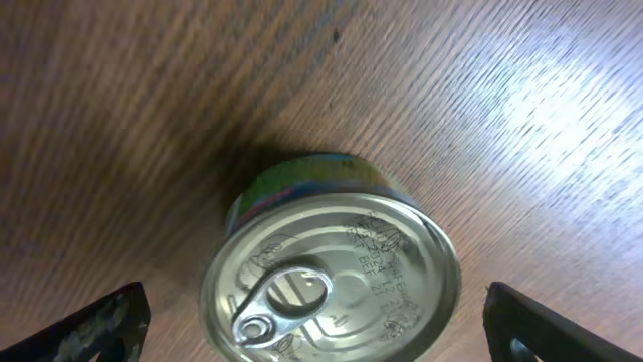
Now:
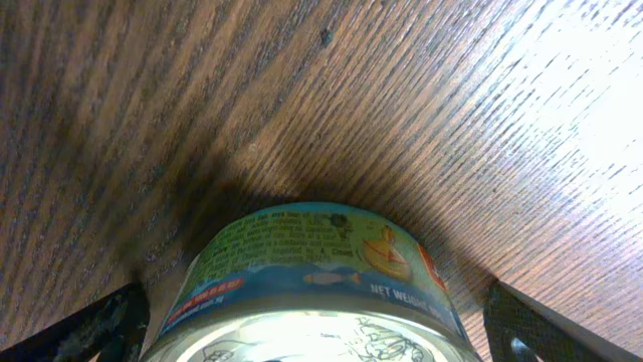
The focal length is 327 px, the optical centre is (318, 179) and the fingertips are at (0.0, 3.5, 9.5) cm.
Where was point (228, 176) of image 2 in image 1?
[263, 137]
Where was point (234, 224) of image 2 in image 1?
[271, 170]
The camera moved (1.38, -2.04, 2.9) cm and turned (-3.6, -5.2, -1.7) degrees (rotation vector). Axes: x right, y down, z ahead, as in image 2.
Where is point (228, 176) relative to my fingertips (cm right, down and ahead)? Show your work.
In image 1: (263, 137)
Lens distortion: small
With the camera's turn undone = (263, 137) rotated by (3.6, 5.2, 1.7) degrees = (294, 115)
Shift in x = 294 - 228 = 66 px
Pixels from centre = 294 - 318 = -24 px
Depth = (focal length * move right - pixels from centre * move ahead) / shift = (327 * 1.38 - (-24) * 2.9) / 66 = (451.26 - (-69.6)) / 66 = 520.86 / 66 = 7.9 cm
Right of the camera = (x - centre x) * depth / focal length = (228 - 318) * 7.9 / 327 = -2.2 cm
Down from the camera = (y - centre y) * depth / focal length = (176 - 179) * 7.9 / 327 = -0.1 cm
Offset = (right, down, depth) - fingertips = (-2.2, -0.1, 7.9) - (0.0, 3.5, 9.5) = (-2.2, -3.6, -1.6) cm
Between the fingers? no
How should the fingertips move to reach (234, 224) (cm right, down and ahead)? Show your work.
In image 1: (271, 170)
Lens distortion: small
With the camera's turn undone = (271, 170) rotated by (3.6, 5.2, 1.7) degrees = (301, 149)
Shift in y = 149 - 224 = -75 px
Pixels from centre = 149 - 179 = -30 px
Depth = (focal length * move down - pixels from centre * move ahead) / shift = (327 * (-2.04) - (-30) * 2.9) / (-75) = (-667.08 - (-87)) / (-75) = -580.08 / (-75) = 7.7 cm
Right of the camera = (x - centre x) * depth / focal length = (234 - 318) * 7.7 / 327 = -2.0 cm
Down from the camera = (y - centre y) * depth / focal length = (224 - 179) * 7.7 / 327 = 1.1 cm
Offset = (right, down, depth) - fingertips = (-2.0, 1.1, 7.7) - (0.0, 3.5, 9.5) = (-2.0, -2.4, -1.8) cm
Between the fingers? no
